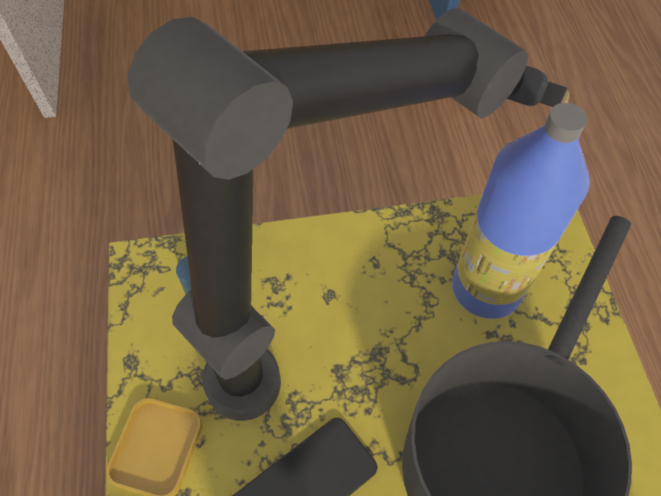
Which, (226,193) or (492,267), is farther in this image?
(492,267)

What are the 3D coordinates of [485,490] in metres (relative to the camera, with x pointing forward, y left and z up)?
(0.679, -0.162, -0.254)

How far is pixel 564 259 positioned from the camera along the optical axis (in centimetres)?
82.3

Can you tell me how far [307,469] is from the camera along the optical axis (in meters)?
0.685

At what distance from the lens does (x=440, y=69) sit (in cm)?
48.3

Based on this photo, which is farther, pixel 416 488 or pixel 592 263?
pixel 592 263

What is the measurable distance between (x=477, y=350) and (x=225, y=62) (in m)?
0.414

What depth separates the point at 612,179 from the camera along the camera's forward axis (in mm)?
1769

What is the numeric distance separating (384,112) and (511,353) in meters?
1.322

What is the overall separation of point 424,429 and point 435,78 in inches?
15.68

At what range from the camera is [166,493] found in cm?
67.8

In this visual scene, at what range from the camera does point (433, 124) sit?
1865mm

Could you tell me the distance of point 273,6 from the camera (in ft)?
6.927

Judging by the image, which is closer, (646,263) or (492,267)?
(492,267)

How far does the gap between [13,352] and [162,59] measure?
54.16 inches

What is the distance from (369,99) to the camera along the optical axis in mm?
438

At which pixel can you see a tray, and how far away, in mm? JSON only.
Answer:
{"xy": [154, 448], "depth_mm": 701}

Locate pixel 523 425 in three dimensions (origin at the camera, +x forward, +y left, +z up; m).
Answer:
(0.714, -0.212, -0.195)
